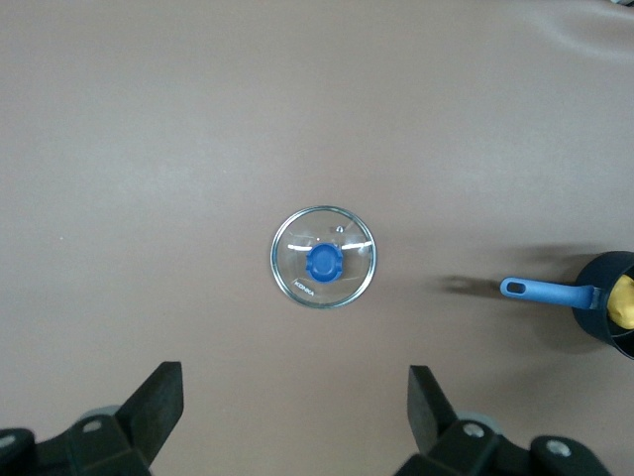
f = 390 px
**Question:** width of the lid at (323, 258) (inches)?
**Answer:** ~6.8 in

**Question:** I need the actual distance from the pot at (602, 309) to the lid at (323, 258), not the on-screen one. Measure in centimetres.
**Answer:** ~43.0 cm

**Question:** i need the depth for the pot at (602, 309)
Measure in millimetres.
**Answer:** ~576 mm

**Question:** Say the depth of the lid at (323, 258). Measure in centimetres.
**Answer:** ~58.3 cm

